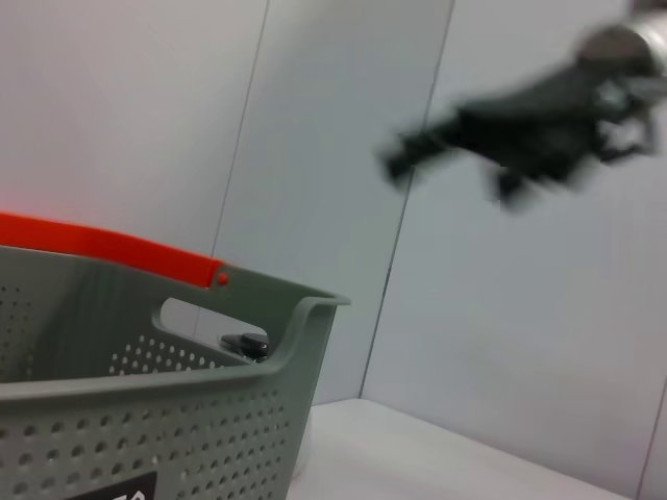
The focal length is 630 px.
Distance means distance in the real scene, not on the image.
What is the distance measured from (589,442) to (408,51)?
57.0 centimetres

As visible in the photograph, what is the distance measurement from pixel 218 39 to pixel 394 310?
1.664ft

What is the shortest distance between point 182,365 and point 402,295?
20.78 inches

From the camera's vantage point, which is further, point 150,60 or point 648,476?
point 648,476

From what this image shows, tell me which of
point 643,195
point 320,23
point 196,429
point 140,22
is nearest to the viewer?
point 196,429

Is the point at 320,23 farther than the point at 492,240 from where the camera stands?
No

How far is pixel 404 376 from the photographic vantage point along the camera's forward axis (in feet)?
3.099

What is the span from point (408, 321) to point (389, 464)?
28.2 centimetres

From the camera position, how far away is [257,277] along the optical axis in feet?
1.478

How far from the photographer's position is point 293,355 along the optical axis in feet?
1.081

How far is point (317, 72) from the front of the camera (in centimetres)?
71.9

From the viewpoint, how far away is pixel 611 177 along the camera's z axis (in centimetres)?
83.3

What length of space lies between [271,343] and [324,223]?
0.379m

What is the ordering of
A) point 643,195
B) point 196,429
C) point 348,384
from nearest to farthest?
1. point 196,429
2. point 643,195
3. point 348,384

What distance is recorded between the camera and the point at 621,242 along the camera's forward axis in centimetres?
82.2

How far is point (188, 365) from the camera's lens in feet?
1.552

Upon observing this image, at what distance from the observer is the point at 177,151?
1.898 feet

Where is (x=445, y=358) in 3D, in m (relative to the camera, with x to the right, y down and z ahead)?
(0.171, 0.151, 0.918)

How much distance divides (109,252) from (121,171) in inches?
2.93

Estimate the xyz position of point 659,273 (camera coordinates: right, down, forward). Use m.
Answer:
(0.415, 0.024, 0.801)

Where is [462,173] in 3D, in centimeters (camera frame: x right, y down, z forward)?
(19.6, -11.8, 92.3)

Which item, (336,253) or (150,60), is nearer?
(150,60)

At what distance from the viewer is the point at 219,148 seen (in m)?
0.619
